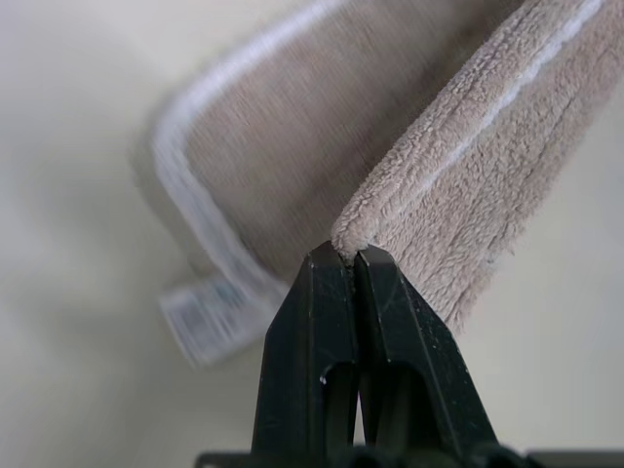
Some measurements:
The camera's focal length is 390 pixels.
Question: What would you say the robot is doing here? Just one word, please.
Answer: Grasping

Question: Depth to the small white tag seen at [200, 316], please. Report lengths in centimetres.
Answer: 12.6

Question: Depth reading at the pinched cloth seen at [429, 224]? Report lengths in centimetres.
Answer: 11.3

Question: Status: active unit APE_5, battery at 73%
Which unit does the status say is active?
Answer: The active unit is APE_5.

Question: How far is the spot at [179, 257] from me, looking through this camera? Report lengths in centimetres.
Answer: 12.9

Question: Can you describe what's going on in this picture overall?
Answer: A dark two-fingered gripper is pinching a fold of soft, beige-brown fabric with white edging. The rest of the cloth lies on a plain, pale surface, with a white label attached near one corner. The background is blurry.

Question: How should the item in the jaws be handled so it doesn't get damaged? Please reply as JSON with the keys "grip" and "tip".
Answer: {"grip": "gentle but firm", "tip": "lift slowly and avoid snagging the loops of the fabric"}

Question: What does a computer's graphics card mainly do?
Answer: It renders images for the display.

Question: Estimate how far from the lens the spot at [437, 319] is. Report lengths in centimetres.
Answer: 6.8

